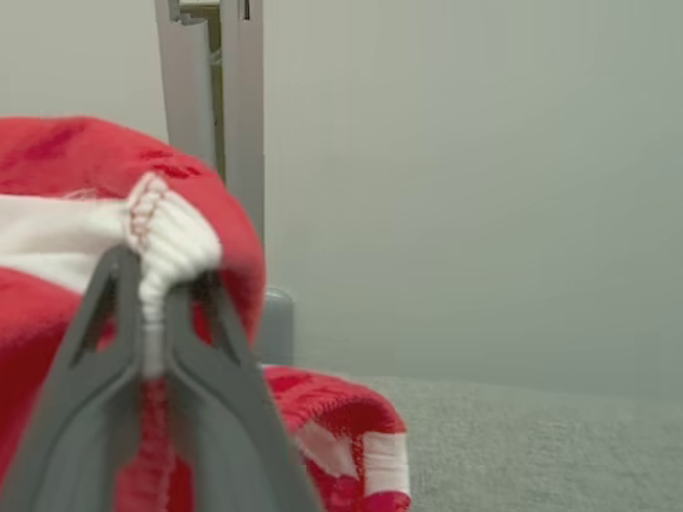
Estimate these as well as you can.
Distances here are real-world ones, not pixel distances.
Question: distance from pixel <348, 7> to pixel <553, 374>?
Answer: Somewhere around 13.1 in.

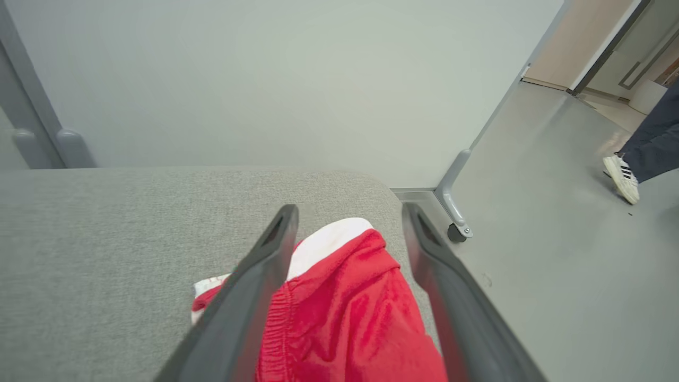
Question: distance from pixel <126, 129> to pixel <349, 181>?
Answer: Somewhere around 18.1 in.

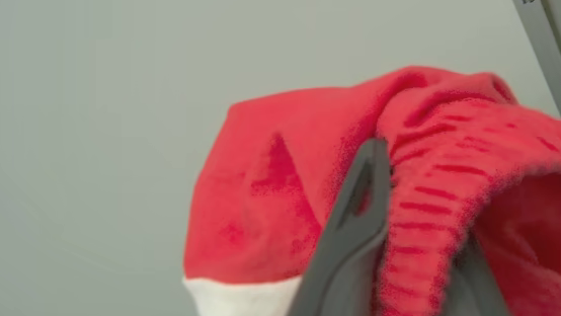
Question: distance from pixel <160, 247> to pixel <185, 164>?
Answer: Somewhere around 5.3 in.

